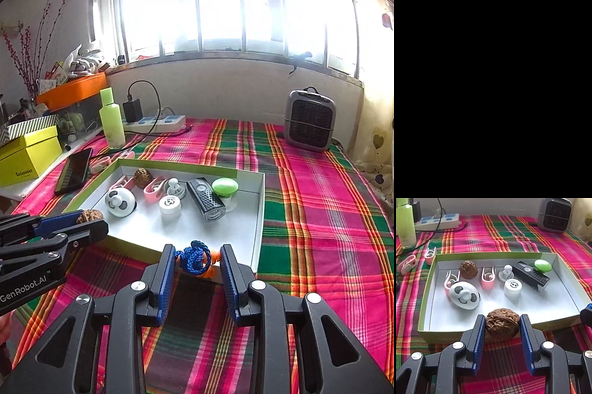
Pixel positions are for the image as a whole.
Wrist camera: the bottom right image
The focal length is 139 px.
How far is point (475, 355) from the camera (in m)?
0.071
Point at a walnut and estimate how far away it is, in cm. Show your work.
Location: (503, 323)
Opposite edges: (485, 323), (519, 323)
Span in the image = 519 − 485 = 34 px
Actual span ≈ 2.7 cm
Depth = focal length × actual span / span in the image = 139 × 2.7 / 34 = 11.0 cm
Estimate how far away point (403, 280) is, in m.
0.214
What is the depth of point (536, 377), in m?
0.135
